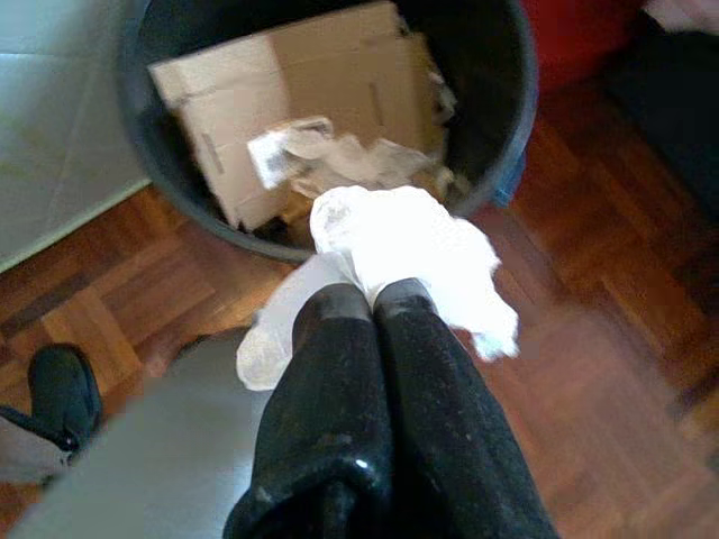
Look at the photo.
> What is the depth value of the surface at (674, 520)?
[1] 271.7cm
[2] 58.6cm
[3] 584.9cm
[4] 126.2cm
2
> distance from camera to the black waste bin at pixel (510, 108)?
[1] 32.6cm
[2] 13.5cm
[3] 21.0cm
1
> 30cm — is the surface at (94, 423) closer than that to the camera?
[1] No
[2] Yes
1
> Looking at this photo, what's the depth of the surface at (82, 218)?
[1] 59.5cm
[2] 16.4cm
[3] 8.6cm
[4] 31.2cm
1
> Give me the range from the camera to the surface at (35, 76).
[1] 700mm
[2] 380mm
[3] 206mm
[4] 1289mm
2
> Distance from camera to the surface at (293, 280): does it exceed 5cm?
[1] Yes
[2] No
1
